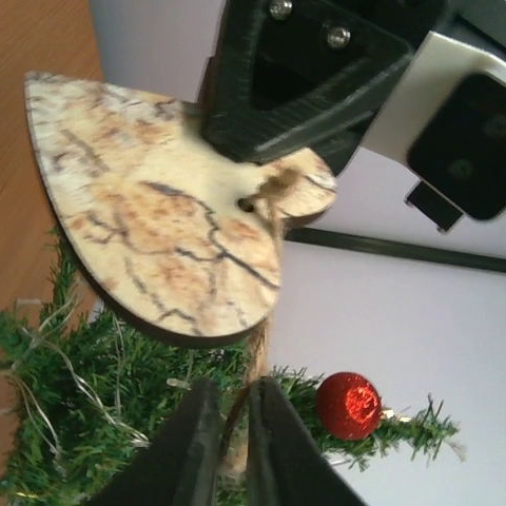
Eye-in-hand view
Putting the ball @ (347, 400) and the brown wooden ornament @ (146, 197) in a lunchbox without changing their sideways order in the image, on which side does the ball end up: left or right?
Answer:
Right.
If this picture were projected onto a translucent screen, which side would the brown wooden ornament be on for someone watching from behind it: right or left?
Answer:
Right.
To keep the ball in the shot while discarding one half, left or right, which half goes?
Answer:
Left.
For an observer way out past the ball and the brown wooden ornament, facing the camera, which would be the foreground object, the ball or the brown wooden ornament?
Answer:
The ball.
